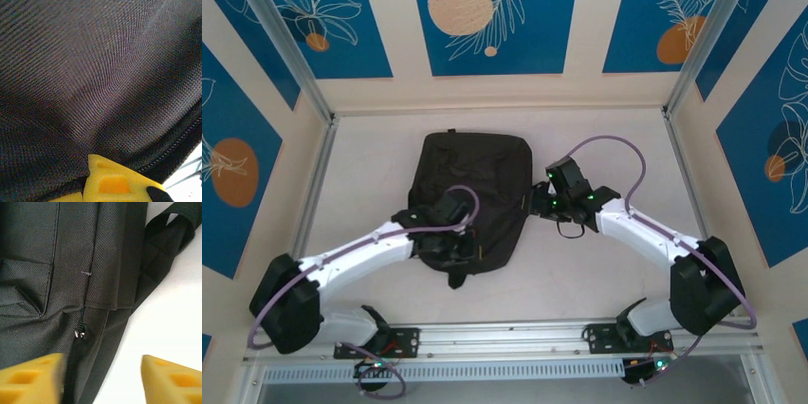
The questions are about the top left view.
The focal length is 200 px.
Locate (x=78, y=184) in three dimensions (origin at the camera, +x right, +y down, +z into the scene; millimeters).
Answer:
(-8, 28, 67)

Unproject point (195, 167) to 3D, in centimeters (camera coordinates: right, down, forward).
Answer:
(15.3, 10.8, 34.2)

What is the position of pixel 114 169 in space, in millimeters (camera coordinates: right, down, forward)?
(5, 26, 78)

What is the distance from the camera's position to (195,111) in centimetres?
12.8

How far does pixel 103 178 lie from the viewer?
0.073 m

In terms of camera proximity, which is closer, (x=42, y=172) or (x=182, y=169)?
(x=42, y=172)

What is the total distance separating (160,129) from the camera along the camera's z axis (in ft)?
0.398

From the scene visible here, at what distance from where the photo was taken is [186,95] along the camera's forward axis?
0.118 m

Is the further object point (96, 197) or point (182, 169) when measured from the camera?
point (182, 169)

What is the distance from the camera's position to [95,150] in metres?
0.116

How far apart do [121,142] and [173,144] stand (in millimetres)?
32

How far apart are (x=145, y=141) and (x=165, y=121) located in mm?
17

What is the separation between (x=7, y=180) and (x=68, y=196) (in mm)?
20

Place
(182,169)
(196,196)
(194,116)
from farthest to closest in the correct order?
1. (196,196)
2. (182,169)
3. (194,116)

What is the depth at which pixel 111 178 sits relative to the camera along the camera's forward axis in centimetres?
7.4

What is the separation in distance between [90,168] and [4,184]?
3.2cm

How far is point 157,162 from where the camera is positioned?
12.3 cm

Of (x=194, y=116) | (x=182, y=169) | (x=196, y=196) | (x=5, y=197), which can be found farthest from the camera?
(x=196, y=196)

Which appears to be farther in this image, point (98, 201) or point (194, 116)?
point (194, 116)

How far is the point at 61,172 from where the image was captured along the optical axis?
69 mm

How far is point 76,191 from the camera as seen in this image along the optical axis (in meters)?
0.064

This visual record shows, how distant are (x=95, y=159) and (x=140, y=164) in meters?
0.042
